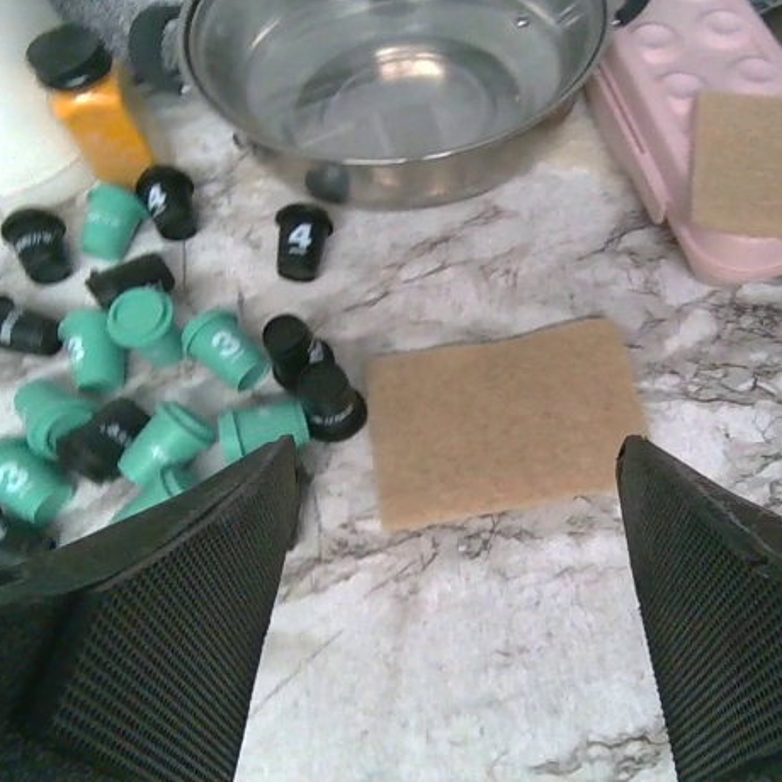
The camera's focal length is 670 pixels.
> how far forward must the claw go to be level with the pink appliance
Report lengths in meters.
Around 0.360 metres.
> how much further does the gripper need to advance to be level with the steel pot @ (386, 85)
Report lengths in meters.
Around 0.419 metres.
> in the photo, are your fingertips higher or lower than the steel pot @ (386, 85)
Lower.
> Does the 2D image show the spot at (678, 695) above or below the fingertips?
Below.
